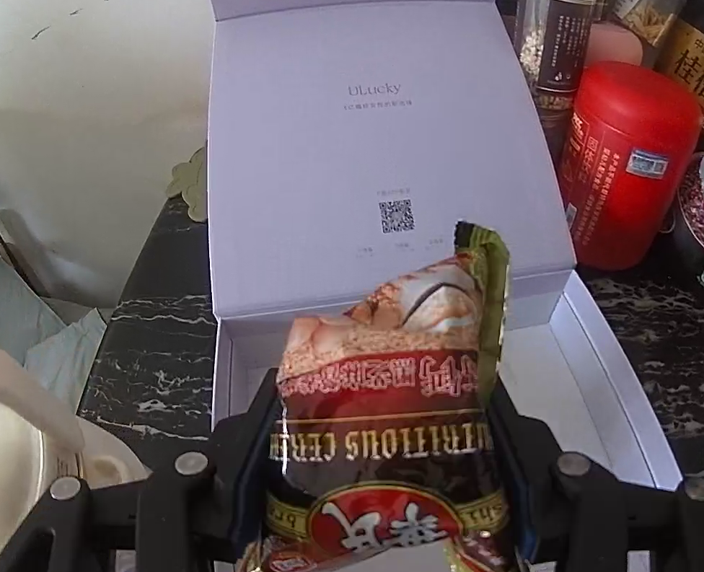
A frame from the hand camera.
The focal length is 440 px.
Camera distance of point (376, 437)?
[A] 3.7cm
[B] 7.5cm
[B] 7.5cm

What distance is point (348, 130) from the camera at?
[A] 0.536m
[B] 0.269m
[B] 0.269m

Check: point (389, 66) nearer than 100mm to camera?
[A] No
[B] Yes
[A] No

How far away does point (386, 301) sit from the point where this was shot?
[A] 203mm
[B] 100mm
[B] 100mm

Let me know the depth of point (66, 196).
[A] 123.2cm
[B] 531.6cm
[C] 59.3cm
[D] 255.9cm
[C] 59.3cm

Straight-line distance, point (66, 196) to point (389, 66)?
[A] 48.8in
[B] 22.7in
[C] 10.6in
[B] 22.7in

